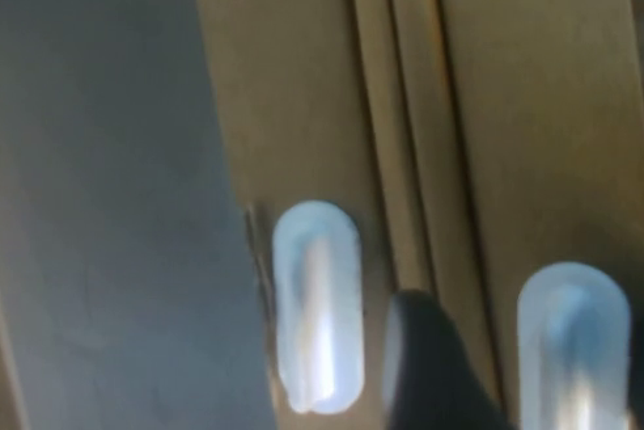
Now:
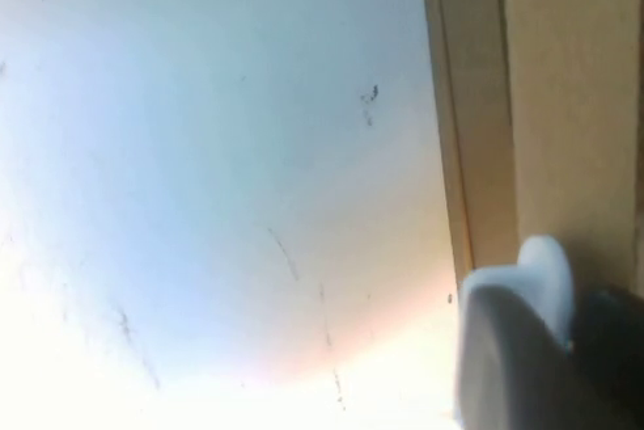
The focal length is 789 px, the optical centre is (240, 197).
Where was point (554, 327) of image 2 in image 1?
on the gripper
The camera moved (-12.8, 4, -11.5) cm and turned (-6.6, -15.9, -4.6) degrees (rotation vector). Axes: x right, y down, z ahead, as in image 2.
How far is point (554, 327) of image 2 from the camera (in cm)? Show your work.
In image 1: it moves with the camera, so can't triangulate
Depth by eye ≈ 10.6 cm
